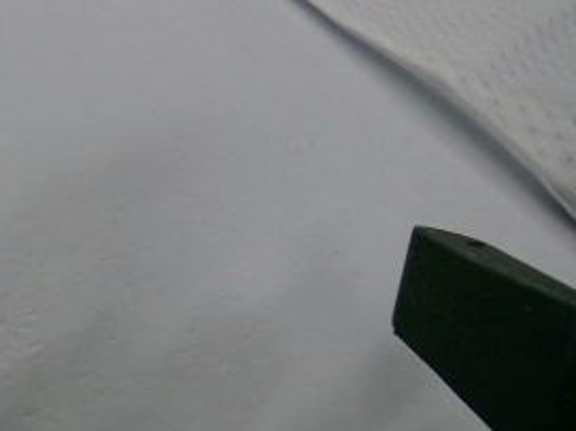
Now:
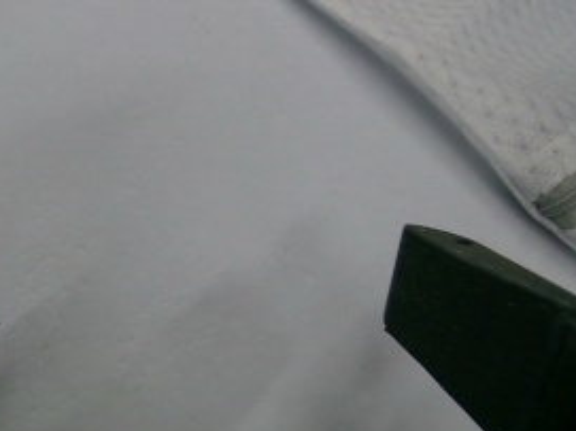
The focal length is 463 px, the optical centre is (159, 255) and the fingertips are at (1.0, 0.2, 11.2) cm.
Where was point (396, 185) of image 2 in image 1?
[438, 198]
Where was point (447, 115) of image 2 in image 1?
[489, 132]
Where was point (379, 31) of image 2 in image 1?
[420, 57]
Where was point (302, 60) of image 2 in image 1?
[345, 86]
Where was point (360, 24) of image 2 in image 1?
[402, 52]
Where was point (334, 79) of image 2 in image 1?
[376, 102]
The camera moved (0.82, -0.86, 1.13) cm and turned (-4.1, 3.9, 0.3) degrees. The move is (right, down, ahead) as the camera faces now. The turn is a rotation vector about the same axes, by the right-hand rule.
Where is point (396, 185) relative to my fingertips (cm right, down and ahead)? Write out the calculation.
Match in image 1: (438, 198)
Lens distortion: small
Corrected for the turn = (438, 198) rotated by (4.1, -3.9, -0.3) degrees = (399, 165)
Disparity in y = 165 - 185 = -20 px
Pixels from centre = 165 - 255 = -90 px
Depth = (focal length * move down - pixels from centre * move ahead) / disparity = (463 * (-0.86) - (-90) * 1.13) / (-20) = (-398.18 - (-101.7)) / (-20) = -296.48 / (-20) = 14.8 cm
Right of the camera = (x - centre x) * depth / focal length = (396 - 159) * 14.8 / 463 = 7.6 cm
Down from the camera = (y - centre y) * depth / focal length = (185 - 255) * 14.8 / 463 = -2.2 cm
From the fingertips = (right, down, depth) - fingertips = (7.6, -2.2, 14.8) - (1.0, 0.2, 11.2) = (6.6, -2.4, 3.6) cm
Would closing now pinch that exact spot? no
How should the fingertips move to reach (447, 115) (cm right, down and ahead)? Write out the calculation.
Match in image 1: (489, 132)
Lens distortion: small, but the point shifts too little to triangulate reliably
Depth ~ 15.6 cm
Right of the camera = (x - centre x) * depth / focal length = (447 - 159) * 15.6 / 463 = 9.7 cm
Down from the camera = (y - centre y) * depth / focal length = (115 - 255) * 15.6 / 463 = -4.7 cm
From the fingertips = (right, down, depth) - fingertips = (9.7, -4.7, 15.6) - (1.0, 0.2, 11.2) = (8.7, -4.9, 4.4) cm
Would closing now pinch that exact spot? no
